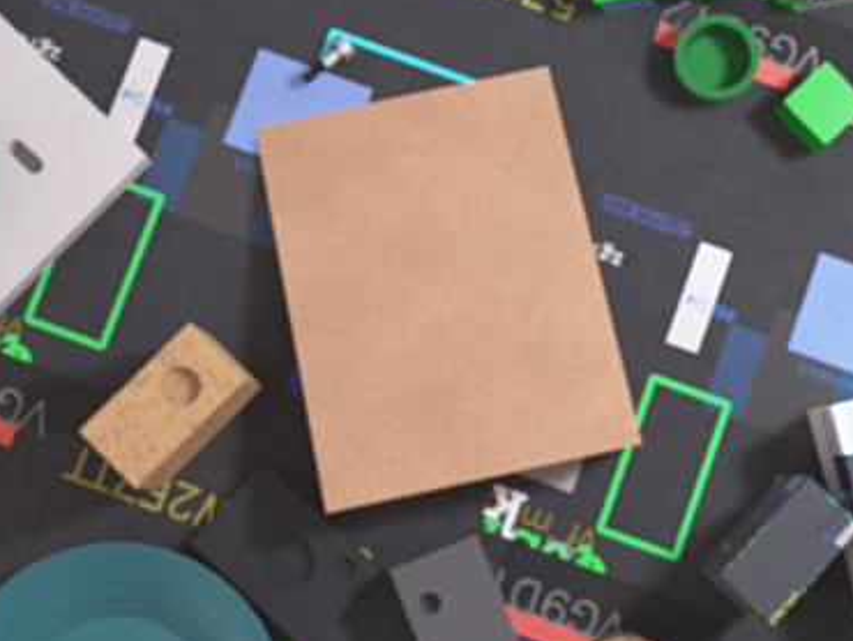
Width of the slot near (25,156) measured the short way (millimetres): 8 millimeters
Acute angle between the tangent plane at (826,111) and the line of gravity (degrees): 90°
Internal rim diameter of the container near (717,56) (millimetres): 32 millimeters
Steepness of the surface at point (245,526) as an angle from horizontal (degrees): 0°
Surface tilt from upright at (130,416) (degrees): 90°
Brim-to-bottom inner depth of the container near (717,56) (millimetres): 18 millimeters
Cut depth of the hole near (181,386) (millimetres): 5 millimeters
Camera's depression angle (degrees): 86°
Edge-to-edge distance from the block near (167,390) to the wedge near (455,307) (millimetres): 21 millimeters
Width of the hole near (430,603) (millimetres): 10 millimeters
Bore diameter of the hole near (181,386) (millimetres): 17 millimeters
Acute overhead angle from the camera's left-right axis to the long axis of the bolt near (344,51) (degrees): 41°
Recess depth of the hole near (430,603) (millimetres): 7 millimeters
